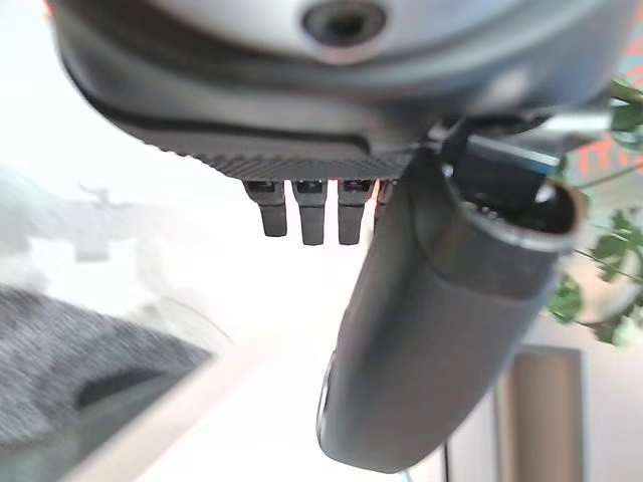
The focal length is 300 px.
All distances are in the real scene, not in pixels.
I'd like to know the distance between the point at [85, 234] and the point at [516, 180]. Roughly is fine.
0.61m
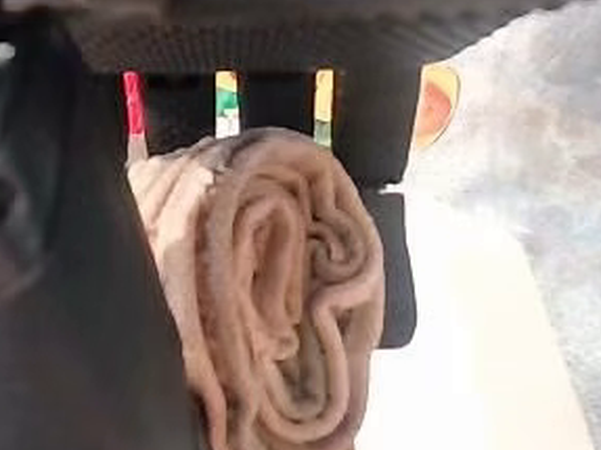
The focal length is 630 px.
I'd like to know the distance between the point at [149, 356] and the point at [394, 220]. Roughly is fine.
0.06m
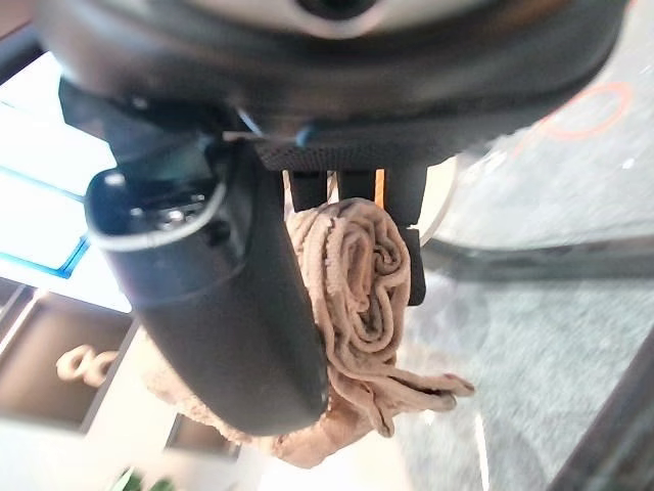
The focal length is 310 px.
I'd like to know the distance between the point at [253, 349] and the point at [384, 143]. Roughly is fine.
0.05m
